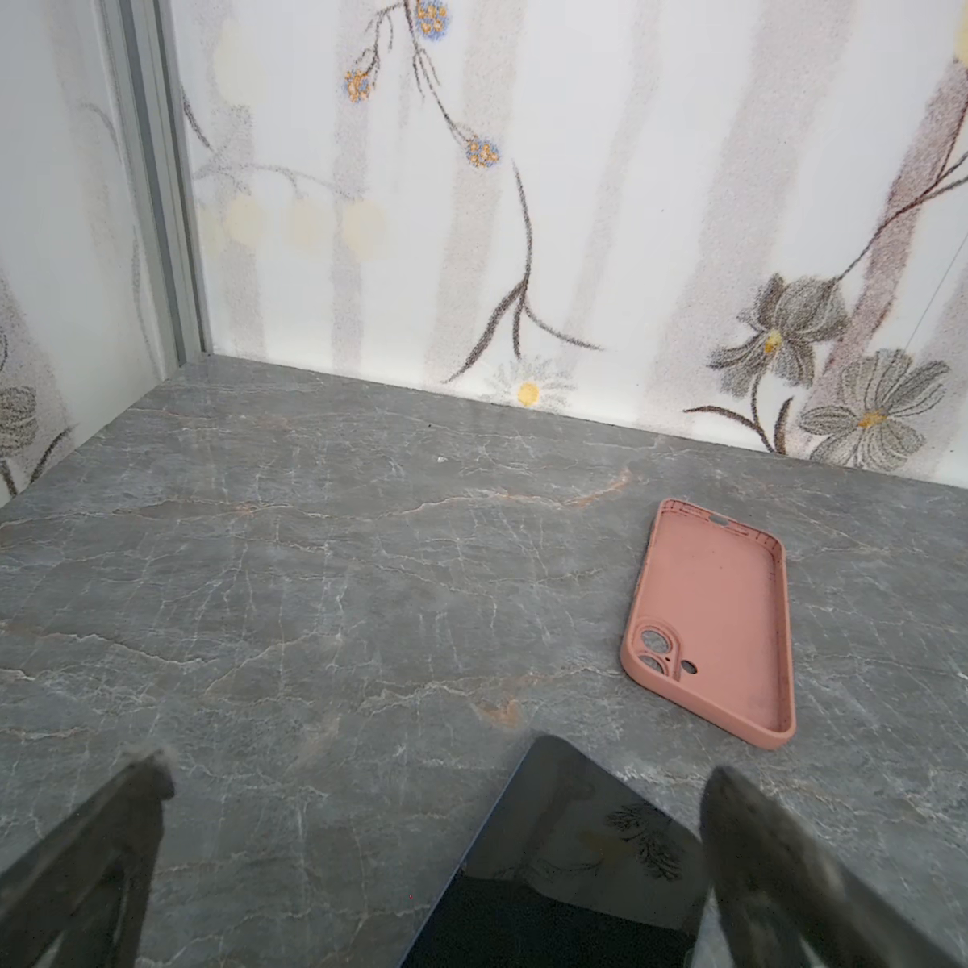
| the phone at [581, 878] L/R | right |
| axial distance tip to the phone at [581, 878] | 0.043 m |
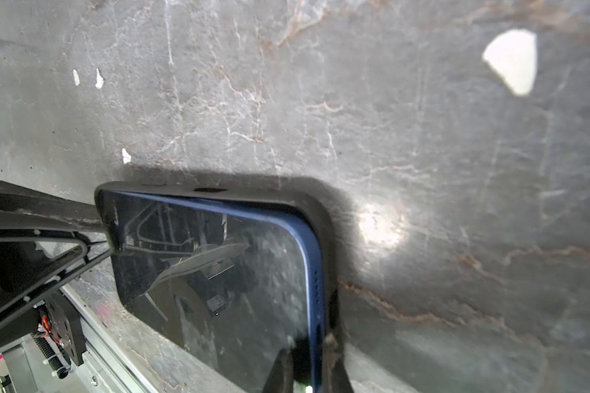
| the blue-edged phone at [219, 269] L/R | left |
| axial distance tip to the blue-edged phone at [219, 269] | 0.025 m |
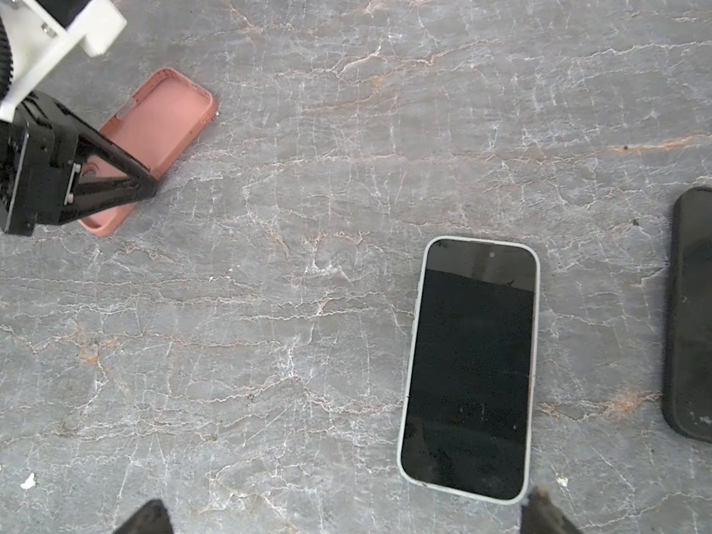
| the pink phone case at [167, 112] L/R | left |
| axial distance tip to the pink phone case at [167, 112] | 0.330 m |
